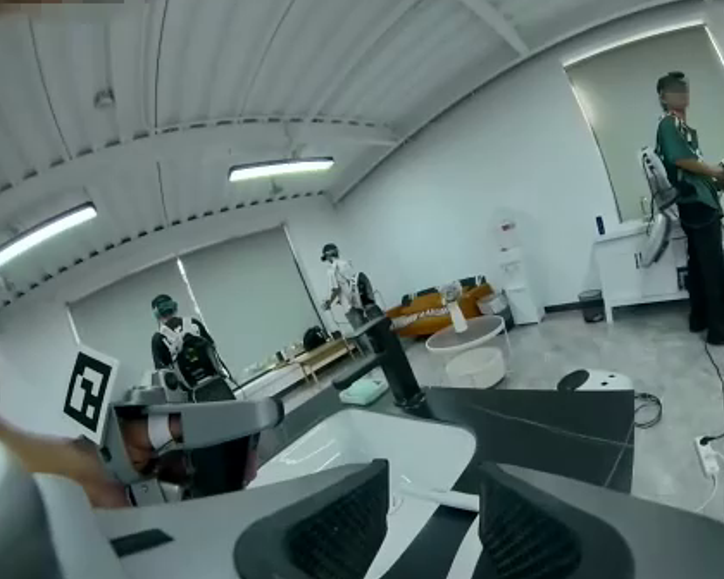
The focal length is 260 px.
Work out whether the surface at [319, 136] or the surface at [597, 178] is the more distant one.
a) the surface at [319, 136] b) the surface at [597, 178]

a

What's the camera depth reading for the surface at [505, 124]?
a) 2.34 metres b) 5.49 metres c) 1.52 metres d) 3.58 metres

a

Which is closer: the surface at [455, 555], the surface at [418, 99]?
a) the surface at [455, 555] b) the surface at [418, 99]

a

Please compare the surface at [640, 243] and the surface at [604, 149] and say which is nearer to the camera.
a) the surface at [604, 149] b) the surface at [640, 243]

b

